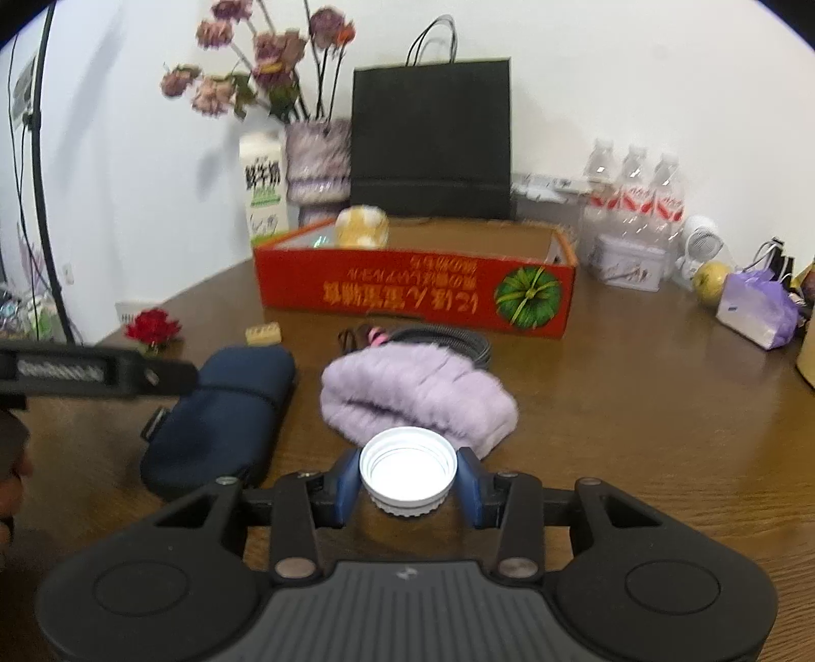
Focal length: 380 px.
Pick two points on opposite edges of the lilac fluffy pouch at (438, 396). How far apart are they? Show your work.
Real size ≈ 10.4 cm
Edge pixels: (321, 384), (516, 404)
Size in pixels = √((516 − 321)² + (404 − 384)²) = 196 px
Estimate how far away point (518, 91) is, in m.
0.493
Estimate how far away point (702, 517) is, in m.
0.146
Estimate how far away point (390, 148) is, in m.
0.506
